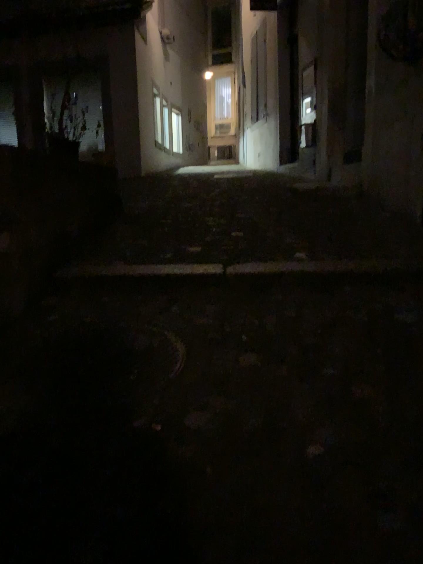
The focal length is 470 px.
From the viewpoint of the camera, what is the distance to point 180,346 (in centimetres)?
217

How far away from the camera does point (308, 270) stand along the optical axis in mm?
2996

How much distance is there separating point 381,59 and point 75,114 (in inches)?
113

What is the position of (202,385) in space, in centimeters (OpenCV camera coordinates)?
(-3, 44, 187)

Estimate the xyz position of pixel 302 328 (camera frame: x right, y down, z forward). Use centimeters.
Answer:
(45, 26, 231)

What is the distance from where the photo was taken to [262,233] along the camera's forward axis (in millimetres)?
3865

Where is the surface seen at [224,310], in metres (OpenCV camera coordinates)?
(0.08, 0.19, 2.50)

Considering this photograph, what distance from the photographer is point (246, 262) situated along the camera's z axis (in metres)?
3.13

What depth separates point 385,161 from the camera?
4379mm

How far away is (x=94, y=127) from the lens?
446 centimetres

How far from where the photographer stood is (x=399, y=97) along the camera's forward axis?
13.5 feet

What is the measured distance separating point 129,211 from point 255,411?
3.20 metres

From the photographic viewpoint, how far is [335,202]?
15.7 feet

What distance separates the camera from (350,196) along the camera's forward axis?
16.2ft
